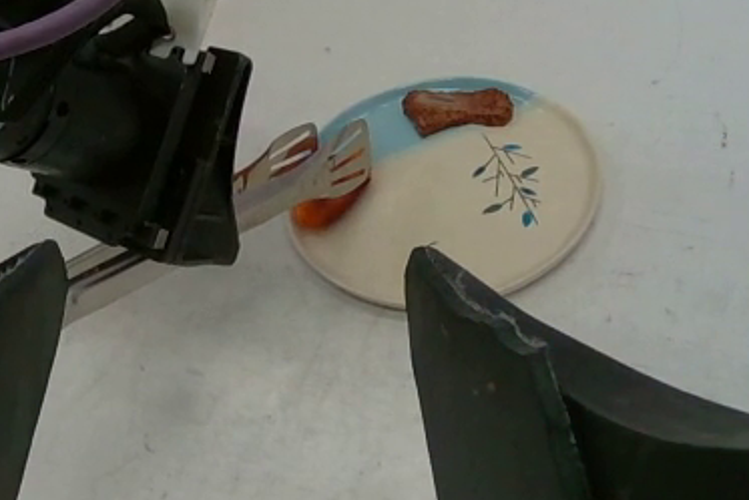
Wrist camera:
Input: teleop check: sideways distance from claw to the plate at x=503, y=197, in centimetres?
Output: right 15.8cm
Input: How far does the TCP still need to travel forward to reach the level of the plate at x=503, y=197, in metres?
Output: 0.231m
